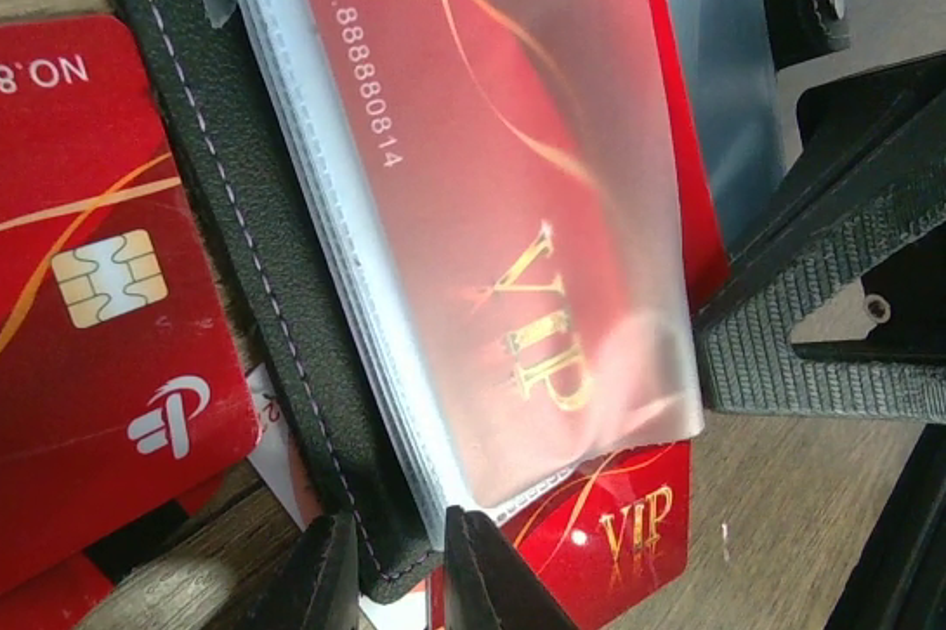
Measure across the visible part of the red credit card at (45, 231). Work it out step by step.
True size ~ 5.8 cm
Endpoints: (45, 23), (45, 568)
Size in the image = 568 - 23 = 545 px
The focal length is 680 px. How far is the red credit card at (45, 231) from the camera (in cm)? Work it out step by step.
Depth = focal length * true size / size in the image = 680 * 5.8 / 545 = 7.2 cm
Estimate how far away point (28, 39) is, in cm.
6.9
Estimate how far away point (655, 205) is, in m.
0.108
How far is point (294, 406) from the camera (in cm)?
9.0
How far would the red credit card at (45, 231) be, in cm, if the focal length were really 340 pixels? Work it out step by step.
Depth = focal length * true size / size in the image = 340 * 5.8 / 545 = 3.6 cm
